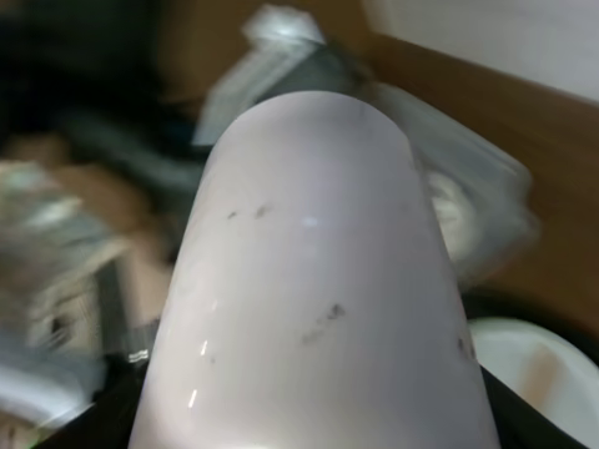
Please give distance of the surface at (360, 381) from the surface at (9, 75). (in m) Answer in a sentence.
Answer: They're about 0.225 m apart.
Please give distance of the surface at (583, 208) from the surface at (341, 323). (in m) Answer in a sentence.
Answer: They're about 0.564 m apart.
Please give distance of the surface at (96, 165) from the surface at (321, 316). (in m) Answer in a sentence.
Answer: They're about 0.202 m apart.
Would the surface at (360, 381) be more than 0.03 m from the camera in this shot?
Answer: Yes
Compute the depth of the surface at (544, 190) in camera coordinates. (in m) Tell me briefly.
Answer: Close to 0.543 m.
